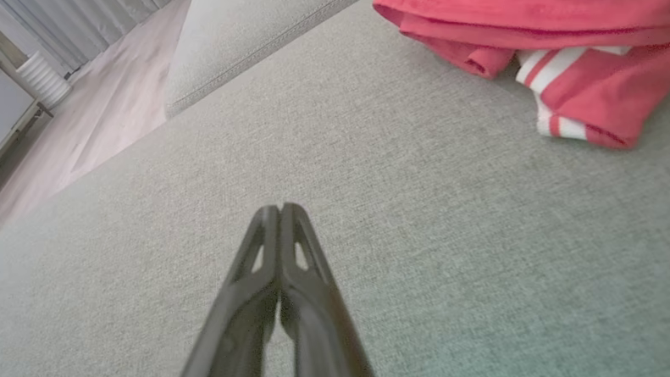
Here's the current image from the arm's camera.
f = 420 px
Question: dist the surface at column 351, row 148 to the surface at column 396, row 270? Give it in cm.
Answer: I get 8.1 cm.

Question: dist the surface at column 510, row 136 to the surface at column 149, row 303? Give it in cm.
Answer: I get 20.3 cm.

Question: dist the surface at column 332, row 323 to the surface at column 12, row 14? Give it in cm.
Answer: I get 448.0 cm.

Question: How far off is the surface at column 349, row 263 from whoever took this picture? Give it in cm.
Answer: It's 18.6 cm away.

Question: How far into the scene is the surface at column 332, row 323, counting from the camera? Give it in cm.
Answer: Depth: 6.9 cm.

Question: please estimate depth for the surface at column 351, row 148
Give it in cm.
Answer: Around 23.2 cm.

